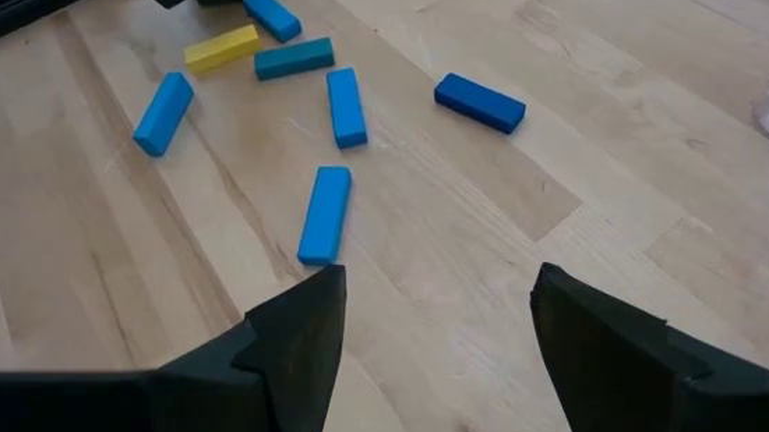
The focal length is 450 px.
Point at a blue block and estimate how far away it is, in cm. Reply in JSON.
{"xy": [493, 109], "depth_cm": 35.5}
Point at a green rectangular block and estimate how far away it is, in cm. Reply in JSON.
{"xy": [304, 56], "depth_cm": 41.2}
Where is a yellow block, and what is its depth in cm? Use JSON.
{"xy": [236, 45], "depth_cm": 43.1}
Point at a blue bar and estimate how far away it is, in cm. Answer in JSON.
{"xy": [168, 108], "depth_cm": 39.0}
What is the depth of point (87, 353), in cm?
30.7
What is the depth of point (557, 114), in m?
0.36
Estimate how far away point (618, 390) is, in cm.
7.1
